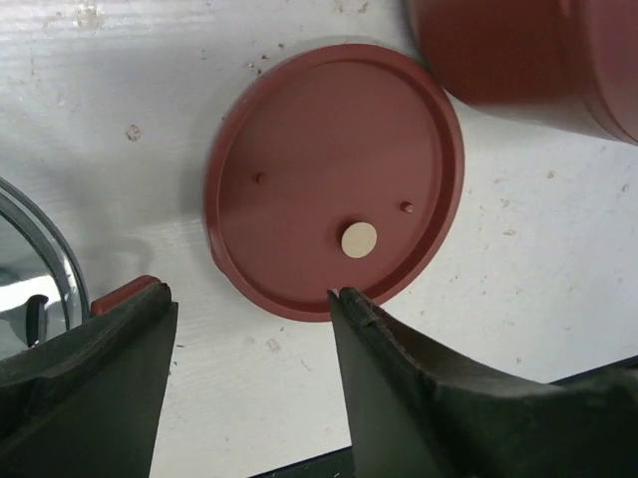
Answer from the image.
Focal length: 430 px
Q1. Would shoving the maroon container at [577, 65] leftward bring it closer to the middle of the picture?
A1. Yes.

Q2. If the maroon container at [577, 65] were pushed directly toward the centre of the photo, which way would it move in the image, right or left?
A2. Left.

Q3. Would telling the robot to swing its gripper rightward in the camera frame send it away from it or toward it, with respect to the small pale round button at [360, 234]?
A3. Toward it.

